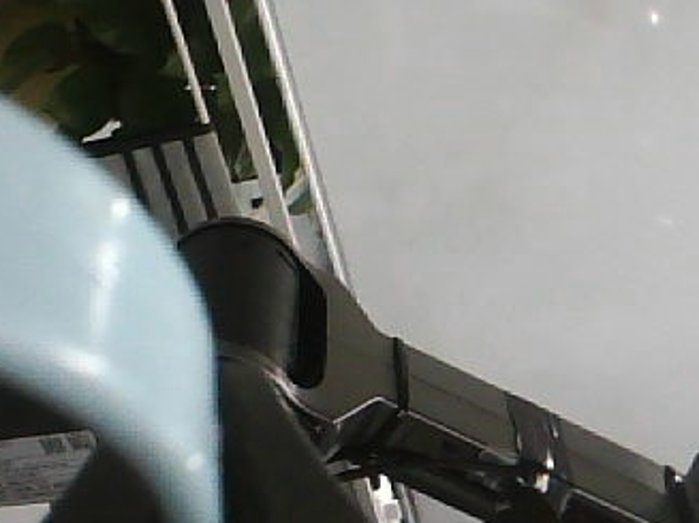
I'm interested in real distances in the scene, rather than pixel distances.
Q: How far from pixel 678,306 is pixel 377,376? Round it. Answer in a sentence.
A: Going straight from pixel 377,376 to pixel 678,306 covers 0.88 m.
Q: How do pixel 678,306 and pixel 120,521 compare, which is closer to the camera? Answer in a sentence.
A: Of pixel 678,306 and pixel 120,521, the camera is closer to pixel 120,521.
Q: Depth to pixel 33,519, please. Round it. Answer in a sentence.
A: From where the picture was taken, pixel 33,519 is about 0.55 m away.
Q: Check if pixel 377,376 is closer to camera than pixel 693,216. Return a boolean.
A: True
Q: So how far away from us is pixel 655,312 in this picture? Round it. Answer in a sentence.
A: Pixel 655,312 sits 1.26 m from the camera.
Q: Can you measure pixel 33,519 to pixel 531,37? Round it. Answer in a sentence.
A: The distance from pixel 33,519 to pixel 531,37 is 0.77 m.
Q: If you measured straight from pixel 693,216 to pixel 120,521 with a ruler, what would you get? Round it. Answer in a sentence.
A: The Euclidean distance from pixel 693,216 to pixel 120,521 measures 1.20 m.
